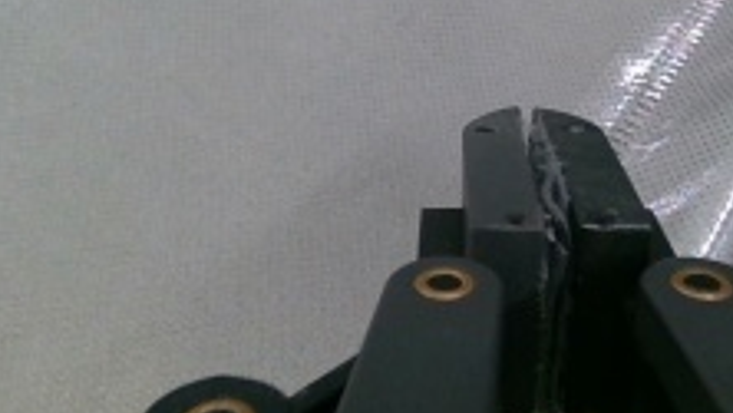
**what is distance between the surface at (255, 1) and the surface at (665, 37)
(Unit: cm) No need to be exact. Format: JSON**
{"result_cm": 8}

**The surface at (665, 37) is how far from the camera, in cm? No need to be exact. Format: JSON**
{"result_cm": 13}

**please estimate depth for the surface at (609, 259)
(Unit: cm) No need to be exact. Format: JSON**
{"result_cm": 8}

